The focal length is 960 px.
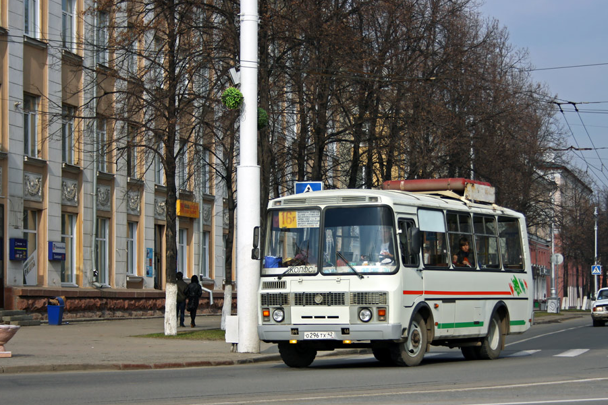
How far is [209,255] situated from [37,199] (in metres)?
15.0

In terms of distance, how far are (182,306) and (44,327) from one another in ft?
14.2

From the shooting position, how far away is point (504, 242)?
1959 cm

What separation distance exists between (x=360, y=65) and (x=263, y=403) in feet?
53.3

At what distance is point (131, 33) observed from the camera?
23.3 m

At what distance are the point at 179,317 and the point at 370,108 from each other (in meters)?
9.80

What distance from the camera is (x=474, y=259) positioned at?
60.0 feet

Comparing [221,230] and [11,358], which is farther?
[221,230]

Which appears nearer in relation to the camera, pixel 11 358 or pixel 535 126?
pixel 11 358

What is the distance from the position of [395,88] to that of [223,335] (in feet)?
29.8

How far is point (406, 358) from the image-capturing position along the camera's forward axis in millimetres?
15906

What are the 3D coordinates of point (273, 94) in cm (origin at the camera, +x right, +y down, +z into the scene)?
(-79, -283, 2502)

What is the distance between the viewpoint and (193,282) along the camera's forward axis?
3070 cm

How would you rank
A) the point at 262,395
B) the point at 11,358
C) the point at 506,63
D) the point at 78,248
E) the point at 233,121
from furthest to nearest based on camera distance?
the point at 506,63 > the point at 78,248 > the point at 233,121 > the point at 11,358 > the point at 262,395

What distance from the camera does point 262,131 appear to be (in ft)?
75.9

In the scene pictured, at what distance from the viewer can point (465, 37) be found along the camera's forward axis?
35.1 m

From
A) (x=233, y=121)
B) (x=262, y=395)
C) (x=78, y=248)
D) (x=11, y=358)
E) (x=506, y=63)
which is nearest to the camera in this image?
(x=262, y=395)

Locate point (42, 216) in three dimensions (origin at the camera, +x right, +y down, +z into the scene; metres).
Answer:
(-8.53, 0.46, 31.44)

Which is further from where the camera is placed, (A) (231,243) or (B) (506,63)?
(B) (506,63)

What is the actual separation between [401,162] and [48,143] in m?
11.6

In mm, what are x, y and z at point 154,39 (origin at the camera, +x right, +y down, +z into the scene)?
(-4054, -4440, 26162)

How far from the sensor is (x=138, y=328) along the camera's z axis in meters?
29.3

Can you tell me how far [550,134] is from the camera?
43.6 m
